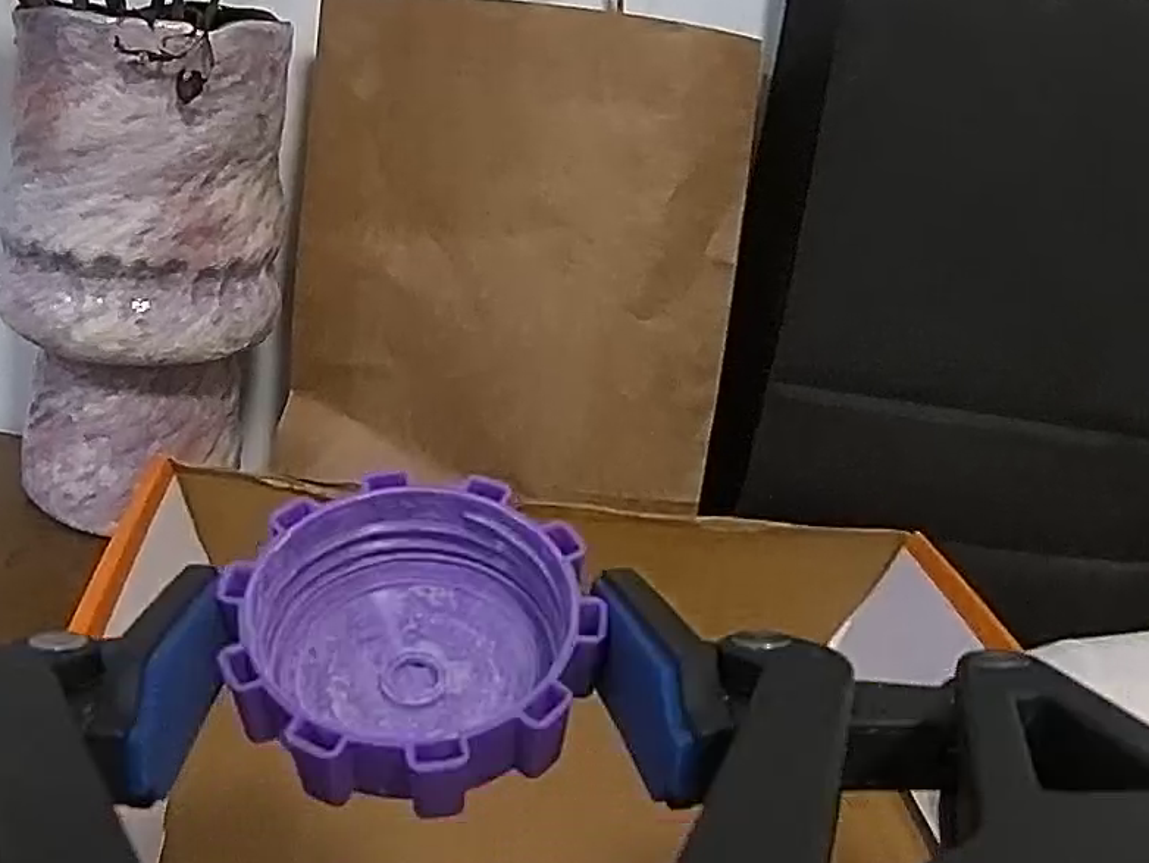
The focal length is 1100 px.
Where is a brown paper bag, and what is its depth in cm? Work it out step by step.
Location: (522, 194)
Endpoints: (307, 135), (744, 180)
Span in pixels = sqrt((744 - 307)^2 + (180 - 135)^2) = 439 px
Real span: about 20.3 cm
Depth = focal length * real span / span in pixels = 1100 * 20.3 / 439 = 50.9 cm
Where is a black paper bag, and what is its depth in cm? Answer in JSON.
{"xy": [1020, 181], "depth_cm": 41.5}
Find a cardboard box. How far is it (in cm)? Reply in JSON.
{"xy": [880, 599], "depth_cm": 44.3}
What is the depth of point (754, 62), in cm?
46.9
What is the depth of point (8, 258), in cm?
46.6
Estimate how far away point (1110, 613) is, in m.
0.45
